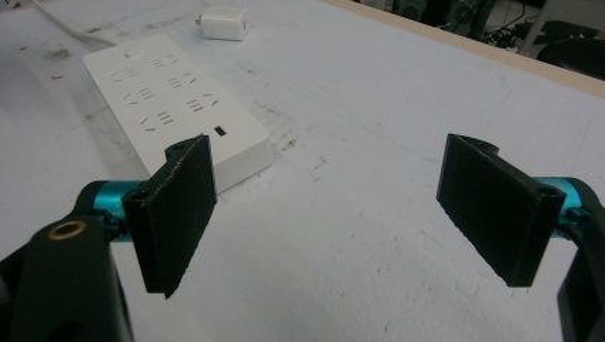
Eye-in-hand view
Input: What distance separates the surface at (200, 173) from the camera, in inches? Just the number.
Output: 4.0
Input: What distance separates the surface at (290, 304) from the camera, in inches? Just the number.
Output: 7.0
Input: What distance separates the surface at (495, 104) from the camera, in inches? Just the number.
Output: 11.9
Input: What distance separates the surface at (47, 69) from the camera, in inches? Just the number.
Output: 13.6
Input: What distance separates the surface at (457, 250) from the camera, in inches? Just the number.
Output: 7.9
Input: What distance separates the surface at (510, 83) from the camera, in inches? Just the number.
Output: 12.9
